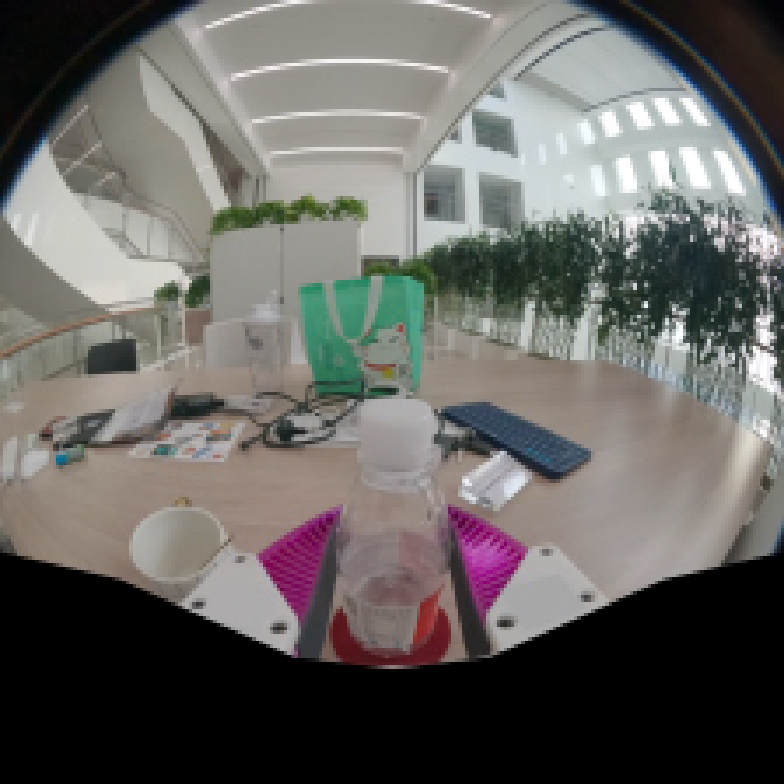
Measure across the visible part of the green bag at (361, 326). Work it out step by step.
Actual size ~ 22.3 cm
Edges: (360, 281), (364, 386)
Size in the image = sqrt((364 - 360)**2 + (386 - 281)**2) = 105 px
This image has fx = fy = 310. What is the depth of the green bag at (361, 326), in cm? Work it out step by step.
Distance = focal length * actual size / size in the image = 310 * 22.3 / 105 = 65.8 cm
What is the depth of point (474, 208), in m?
6.078
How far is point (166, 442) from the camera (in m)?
0.423
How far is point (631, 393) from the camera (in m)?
0.727
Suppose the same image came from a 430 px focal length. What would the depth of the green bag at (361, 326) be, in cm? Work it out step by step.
Distance = focal length * actual size / size in the image = 430 * 22.3 / 105 = 91.3 cm
